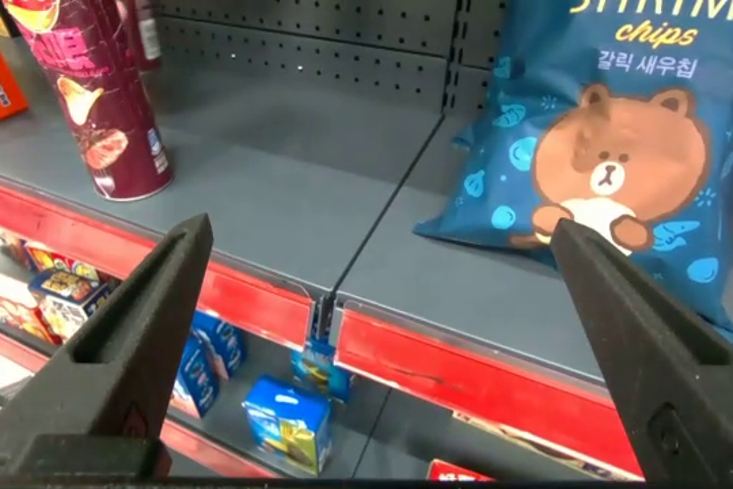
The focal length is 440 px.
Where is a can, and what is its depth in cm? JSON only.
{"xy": [73, 31], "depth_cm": 27.8}
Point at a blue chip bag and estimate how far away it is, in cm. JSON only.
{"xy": [604, 140], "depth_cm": 24.6}
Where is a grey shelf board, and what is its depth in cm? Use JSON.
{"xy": [481, 298], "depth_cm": 29.5}
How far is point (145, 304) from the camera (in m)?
0.089
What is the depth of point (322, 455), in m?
0.574
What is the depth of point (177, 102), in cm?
49.5
